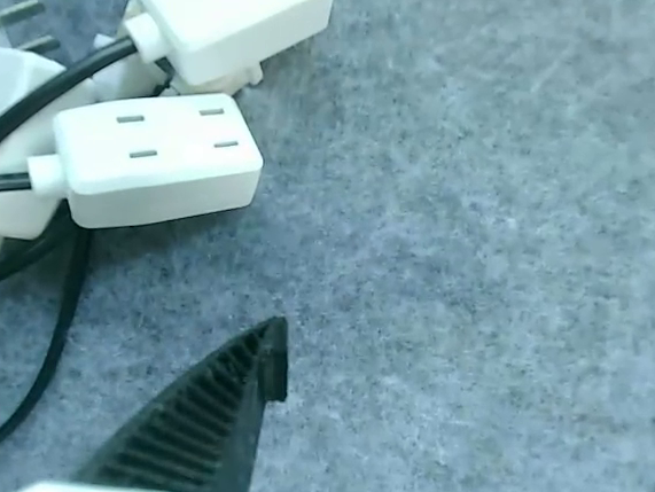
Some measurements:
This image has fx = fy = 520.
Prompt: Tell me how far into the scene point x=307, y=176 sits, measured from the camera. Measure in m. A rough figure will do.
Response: 0.17

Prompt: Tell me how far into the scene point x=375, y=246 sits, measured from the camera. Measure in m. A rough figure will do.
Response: 0.16

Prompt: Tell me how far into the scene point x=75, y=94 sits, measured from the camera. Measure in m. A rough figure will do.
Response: 0.14

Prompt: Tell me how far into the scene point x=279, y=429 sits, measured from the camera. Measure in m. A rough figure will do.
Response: 0.16

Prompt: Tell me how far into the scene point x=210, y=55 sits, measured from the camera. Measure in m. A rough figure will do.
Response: 0.14

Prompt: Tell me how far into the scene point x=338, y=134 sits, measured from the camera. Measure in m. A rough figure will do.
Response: 0.17

